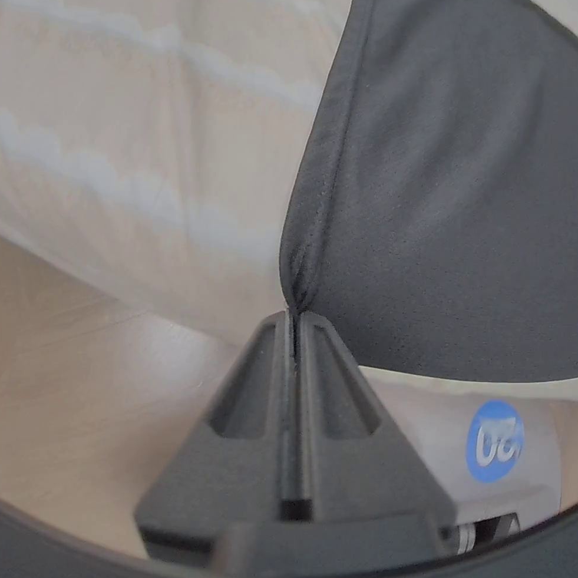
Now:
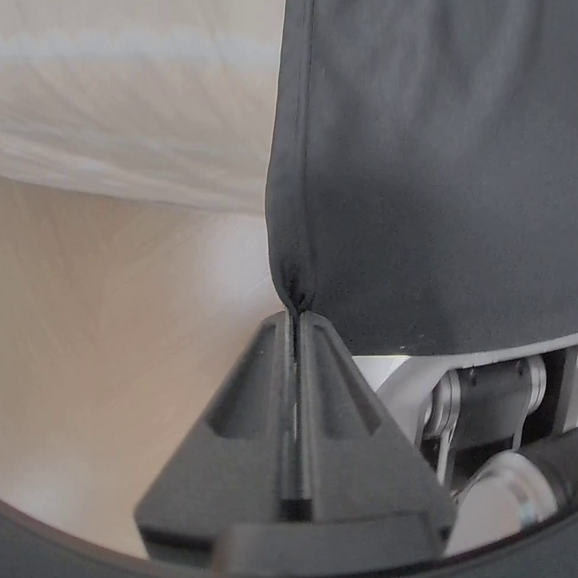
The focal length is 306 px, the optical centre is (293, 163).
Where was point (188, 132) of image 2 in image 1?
[127, 284]
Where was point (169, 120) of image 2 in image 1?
[108, 266]
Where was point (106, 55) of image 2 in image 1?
[51, 172]
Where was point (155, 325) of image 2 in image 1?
[56, 403]
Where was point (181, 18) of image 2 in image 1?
[150, 161]
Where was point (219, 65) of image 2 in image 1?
[179, 238]
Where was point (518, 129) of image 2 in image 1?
[503, 363]
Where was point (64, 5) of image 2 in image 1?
[27, 82]
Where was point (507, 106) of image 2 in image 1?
[497, 337]
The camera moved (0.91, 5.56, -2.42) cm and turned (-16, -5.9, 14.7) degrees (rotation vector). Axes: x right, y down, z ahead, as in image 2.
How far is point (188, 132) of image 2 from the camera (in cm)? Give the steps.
Match in image 1: (127, 284)
Lens distortion: too large to triangulate
Depth by eye ≈ 18.0 cm
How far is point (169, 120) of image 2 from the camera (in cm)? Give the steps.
Match in image 1: (108, 266)
Lens distortion: too large to triangulate
Depth by eye ≈ 17.3 cm
